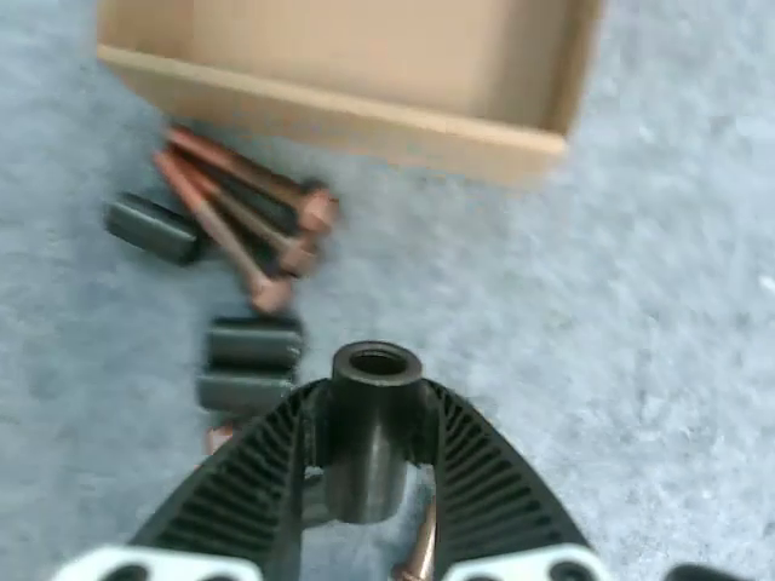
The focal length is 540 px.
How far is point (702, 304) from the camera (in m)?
0.21
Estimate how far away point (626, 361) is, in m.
0.21
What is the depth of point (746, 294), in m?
0.21
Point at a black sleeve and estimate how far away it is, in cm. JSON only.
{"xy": [372, 450], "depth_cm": 11.6}
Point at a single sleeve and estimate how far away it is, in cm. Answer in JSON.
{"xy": [151, 228], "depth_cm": 20.6}
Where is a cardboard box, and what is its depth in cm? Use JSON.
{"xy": [362, 114], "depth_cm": 16.8}
